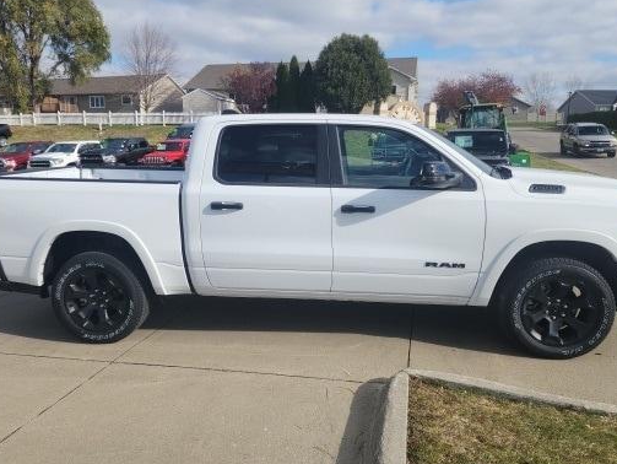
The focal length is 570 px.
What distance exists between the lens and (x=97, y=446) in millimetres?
3248

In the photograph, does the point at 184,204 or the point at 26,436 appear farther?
the point at 184,204

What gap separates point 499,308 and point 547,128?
74480 millimetres

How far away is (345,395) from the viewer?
381 cm

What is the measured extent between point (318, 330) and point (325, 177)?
1.40 meters

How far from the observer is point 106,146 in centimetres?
2399

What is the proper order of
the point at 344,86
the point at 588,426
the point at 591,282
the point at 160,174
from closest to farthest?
the point at 588,426 → the point at 591,282 → the point at 160,174 → the point at 344,86

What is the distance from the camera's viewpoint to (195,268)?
458 cm

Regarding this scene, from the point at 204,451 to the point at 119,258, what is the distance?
2105mm

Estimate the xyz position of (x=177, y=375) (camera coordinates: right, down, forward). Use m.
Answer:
(-0.95, 1.03, 4.15)

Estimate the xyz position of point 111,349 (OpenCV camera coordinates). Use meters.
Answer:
(-1.61, 0.95, 4.67)

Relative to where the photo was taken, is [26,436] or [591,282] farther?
[591,282]

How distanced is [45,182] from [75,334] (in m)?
1.28

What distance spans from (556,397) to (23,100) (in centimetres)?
4851

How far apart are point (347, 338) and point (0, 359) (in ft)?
9.12

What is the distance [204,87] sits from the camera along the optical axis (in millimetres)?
69735

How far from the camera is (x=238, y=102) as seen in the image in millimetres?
57112

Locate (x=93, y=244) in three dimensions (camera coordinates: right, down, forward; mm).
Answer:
(-1824, 108, 4834)

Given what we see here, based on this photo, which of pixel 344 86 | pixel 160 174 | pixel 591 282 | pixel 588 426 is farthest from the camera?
pixel 344 86

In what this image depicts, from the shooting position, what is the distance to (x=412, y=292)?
445cm

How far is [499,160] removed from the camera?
36.3 feet

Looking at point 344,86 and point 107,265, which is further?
point 344,86

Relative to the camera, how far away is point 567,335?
4.37 meters
